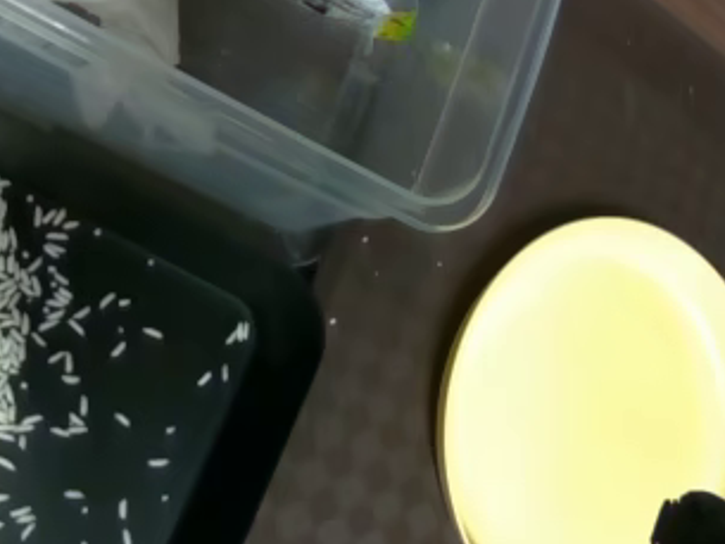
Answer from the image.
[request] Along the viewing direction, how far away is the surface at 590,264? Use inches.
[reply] 14.2 in
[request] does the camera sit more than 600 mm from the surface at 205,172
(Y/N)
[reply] N
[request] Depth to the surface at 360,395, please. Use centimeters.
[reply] 30.8 cm
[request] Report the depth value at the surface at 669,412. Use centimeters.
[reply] 38.3 cm
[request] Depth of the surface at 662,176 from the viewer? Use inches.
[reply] 15.6 in
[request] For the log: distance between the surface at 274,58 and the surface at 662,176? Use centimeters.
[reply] 21.2 cm
